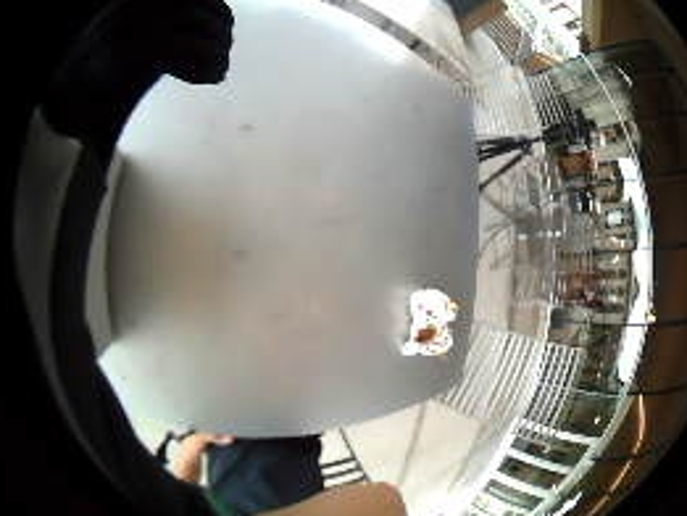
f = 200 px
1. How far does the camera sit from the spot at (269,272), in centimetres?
Looks like 31.7 centimetres.
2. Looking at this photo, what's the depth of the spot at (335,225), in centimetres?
The spot at (335,225) sits about 35.8 centimetres away.
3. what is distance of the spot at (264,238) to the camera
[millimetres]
The camera is 310 millimetres from the spot at (264,238).
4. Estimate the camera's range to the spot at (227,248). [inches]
Estimated at 11.3 inches.
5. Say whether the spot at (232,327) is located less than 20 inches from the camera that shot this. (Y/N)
Y.
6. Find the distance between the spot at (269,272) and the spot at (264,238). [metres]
0.055 metres
